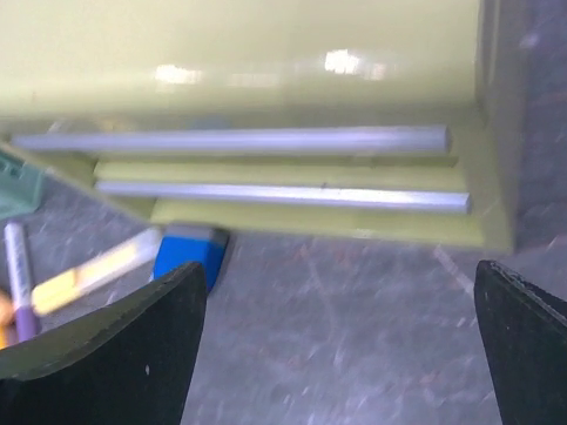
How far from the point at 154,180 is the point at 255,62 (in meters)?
0.167

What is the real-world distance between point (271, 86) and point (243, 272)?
0.203 m

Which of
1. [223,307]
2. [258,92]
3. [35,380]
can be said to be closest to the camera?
[35,380]

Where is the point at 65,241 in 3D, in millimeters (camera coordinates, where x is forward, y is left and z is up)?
(455, 183, -25)

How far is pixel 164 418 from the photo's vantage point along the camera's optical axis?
0.118 meters

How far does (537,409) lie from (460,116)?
97 millimetres

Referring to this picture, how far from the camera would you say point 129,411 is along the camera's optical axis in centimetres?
10.0

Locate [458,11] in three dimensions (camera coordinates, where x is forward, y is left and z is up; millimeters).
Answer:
(148, -53, 61)

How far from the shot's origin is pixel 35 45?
233mm

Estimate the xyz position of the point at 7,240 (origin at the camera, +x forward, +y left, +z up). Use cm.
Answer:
(47.2, 23.8, -2.4)

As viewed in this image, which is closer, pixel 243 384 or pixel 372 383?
pixel 372 383

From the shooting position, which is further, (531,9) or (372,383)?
(531,9)

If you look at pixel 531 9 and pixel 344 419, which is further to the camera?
pixel 531 9

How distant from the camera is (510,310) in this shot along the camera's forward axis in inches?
4.34

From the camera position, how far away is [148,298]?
0.114 m

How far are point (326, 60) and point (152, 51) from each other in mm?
74

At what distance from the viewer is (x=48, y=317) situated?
429 millimetres

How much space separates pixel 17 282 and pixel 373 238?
11.98 inches

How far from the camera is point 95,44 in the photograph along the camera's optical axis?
21.6 centimetres

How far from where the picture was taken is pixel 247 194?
288 mm

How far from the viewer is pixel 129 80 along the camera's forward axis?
0.203 meters

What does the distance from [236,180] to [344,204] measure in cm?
6.8

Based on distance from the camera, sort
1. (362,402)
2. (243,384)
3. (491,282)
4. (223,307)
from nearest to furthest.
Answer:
1. (491,282)
2. (362,402)
3. (243,384)
4. (223,307)
